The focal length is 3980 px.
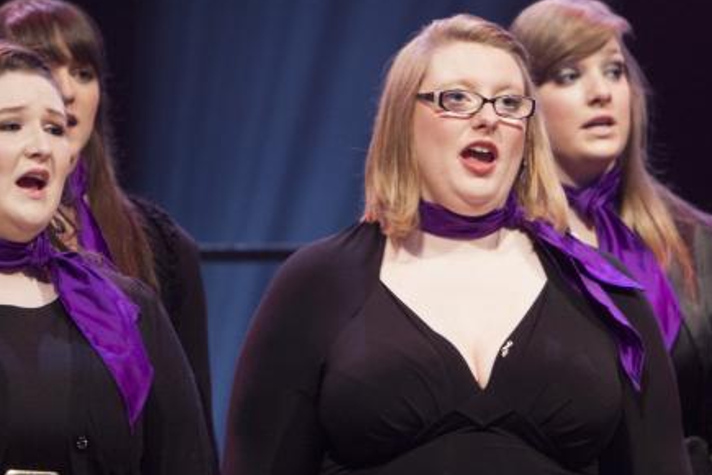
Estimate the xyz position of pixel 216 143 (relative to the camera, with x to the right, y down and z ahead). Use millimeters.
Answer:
(-366, -247, 10469)

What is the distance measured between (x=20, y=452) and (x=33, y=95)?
2.19 ft

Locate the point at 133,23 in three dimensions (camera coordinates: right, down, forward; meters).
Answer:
(-0.57, -0.55, 10.23)

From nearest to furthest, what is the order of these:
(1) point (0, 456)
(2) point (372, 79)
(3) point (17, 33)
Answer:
1. (1) point (0, 456)
2. (3) point (17, 33)
3. (2) point (372, 79)

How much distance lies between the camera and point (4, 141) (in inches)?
236

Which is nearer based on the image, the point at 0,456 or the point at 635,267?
the point at 0,456

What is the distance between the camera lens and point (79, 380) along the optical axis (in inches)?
230

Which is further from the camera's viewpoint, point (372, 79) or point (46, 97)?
point (372, 79)

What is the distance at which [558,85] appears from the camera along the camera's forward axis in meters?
7.82

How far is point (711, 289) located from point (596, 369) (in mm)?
1407

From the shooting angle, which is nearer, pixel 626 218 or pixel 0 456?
pixel 0 456

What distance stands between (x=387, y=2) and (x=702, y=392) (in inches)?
123

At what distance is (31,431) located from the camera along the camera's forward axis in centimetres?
568

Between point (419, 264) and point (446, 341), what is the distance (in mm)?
296

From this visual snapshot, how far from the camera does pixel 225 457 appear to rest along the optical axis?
6.59 meters

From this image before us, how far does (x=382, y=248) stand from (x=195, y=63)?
3.76m

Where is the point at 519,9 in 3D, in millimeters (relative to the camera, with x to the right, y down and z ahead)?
(437, -609, 10619)

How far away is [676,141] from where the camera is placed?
10.6 metres

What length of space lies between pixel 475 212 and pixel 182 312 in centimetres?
112

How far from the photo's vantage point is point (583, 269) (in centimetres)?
659

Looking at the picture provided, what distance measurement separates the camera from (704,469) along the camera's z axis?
7.46 m

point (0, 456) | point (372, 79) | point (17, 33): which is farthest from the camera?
point (372, 79)

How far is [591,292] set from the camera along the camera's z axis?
257 inches
